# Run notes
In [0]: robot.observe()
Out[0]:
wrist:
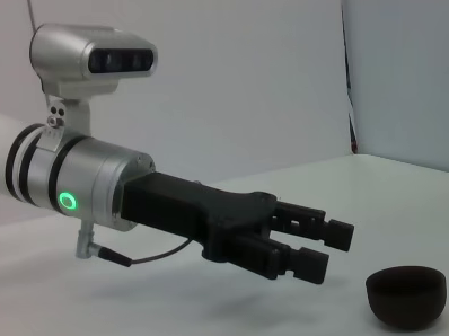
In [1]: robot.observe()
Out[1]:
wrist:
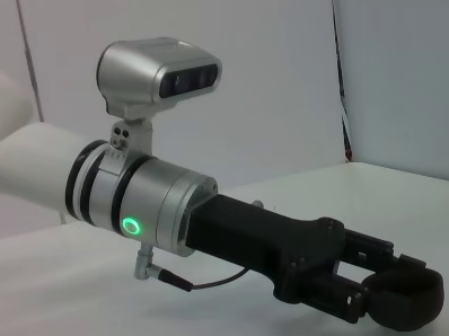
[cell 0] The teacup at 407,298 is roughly 2 in across.
